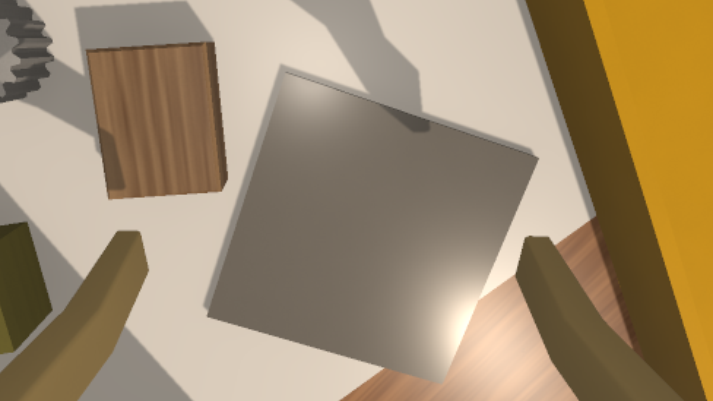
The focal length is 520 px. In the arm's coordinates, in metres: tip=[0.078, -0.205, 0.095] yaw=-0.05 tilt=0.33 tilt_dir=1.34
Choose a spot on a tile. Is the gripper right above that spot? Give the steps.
Tile: pixel (368, 230)
Where the gripper would land: (323, 204)
Error right in the image ≈ 0.018 m
Error up in the image ≈ -0.010 m
Image right, in the arm's axes = (cos(yaw), sin(yaw)) = (cos(-0.05), sin(-0.05)) = (0.999, -0.050)
Image up, in the arm's axes = (-sin(yaw), cos(yaw)) = (0.050, 0.999)
Move = error right × image right + error up × image up = 0.018 × (0.999, -0.050) + (-0.010) × (0.050, 0.999) = (0.017, -0.011) m
Goal = tip + move = (0.078, -0.205) + (0.017, -0.011) = (0.095, -0.216) m
Length of the move = √(0.017² + (-0.011)²) = 0.02025 m
Lined up (within 0.02 m)? 0.02025 ≥ 0.02, so no
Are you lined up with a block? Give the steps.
Block: pixel (158, 119)
Where the gripper would land: (323, 204)
Error right in the image ≈ -0.052 m
Error up in the image ≈ 0.032 m
Image right, in the arm's axes = (cos(yaw), sin(yaw)) = (cos(-0.05), sin(-0.05)) = (0.999, -0.050)
Image up, in the arm's axes = (-sin(yaw), cos(yaw)) = (0.050, 0.999)
Move = error right × image right + error up × image up = -0.052 × (0.999, -0.050) + 0.032 × (0.050, 0.999) = (-0.050, 0.035) m
Goal = tip + move = (0.078, -0.205) + (-0.050, 0.035) = (0.028, -0.170) m
Length of the move = √((-0.050)² + 0.035²) = 0.061 m
Lined up (within 0.02 m)? 0.061 ≥ 0.02, so no
